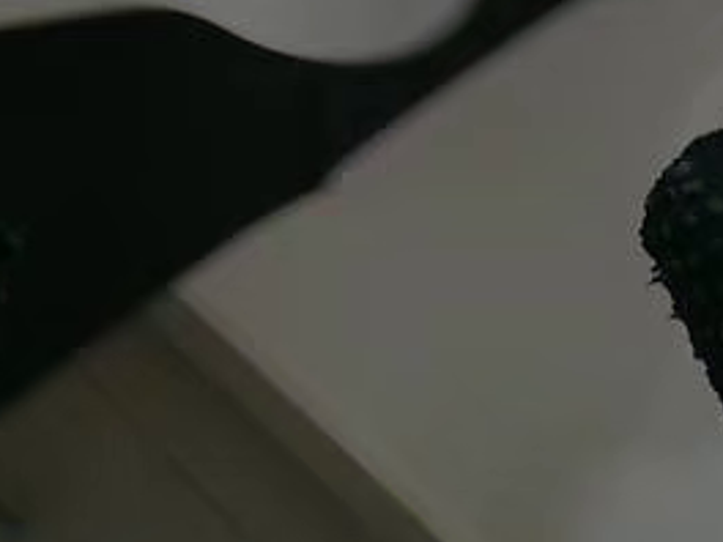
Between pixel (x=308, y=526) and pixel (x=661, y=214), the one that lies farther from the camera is pixel (x=308, y=526).
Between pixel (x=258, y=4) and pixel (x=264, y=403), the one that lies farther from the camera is pixel (x=264, y=403).
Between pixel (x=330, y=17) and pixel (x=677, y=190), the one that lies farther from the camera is pixel (x=330, y=17).
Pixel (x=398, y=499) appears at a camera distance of 83 centimetres.
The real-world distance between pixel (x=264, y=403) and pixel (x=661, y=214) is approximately 79 centimetres.
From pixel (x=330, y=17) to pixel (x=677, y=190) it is 6 centimetres.
